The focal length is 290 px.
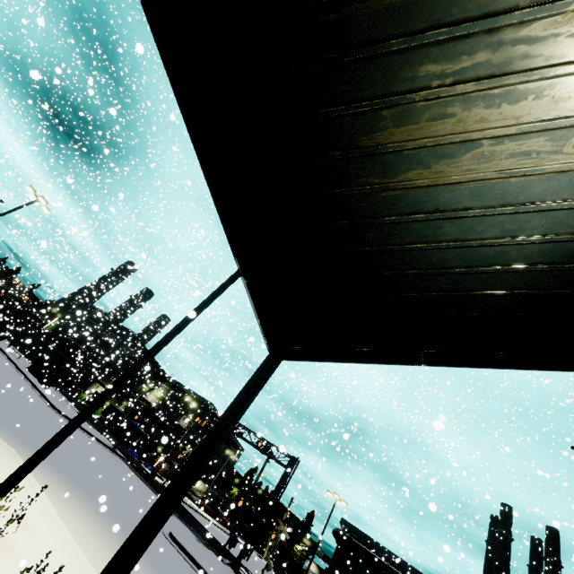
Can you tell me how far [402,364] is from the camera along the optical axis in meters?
6.12

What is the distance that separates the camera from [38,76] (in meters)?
5.62

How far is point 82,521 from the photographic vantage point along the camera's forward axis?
9359 mm

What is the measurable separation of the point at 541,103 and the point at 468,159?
74cm

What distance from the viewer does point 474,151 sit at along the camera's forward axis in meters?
3.32

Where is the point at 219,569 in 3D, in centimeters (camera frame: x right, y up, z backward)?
(-415, -1733, -1758)

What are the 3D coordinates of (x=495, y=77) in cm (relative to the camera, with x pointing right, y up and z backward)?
(209, 210, -288)

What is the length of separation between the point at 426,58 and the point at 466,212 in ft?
6.10

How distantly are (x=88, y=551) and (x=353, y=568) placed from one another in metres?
44.0

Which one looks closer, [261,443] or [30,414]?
[30,414]

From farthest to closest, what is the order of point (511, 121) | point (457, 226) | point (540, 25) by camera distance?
point (457, 226)
point (511, 121)
point (540, 25)

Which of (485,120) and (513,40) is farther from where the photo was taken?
(485,120)

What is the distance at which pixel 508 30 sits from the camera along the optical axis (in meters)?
2.65

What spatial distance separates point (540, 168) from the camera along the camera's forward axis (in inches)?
130

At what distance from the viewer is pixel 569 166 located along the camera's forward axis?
3254mm

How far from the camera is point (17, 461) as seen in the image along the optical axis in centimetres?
858

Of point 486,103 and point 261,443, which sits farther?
point 261,443

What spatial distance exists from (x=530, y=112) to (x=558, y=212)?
1.35m

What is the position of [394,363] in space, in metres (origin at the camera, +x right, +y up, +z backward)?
(2.29, -1.64, -6.14)

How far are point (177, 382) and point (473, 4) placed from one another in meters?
75.9

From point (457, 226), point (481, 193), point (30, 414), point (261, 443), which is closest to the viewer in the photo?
point (481, 193)

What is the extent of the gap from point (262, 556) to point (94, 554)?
92091 millimetres

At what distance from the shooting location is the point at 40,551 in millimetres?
5652
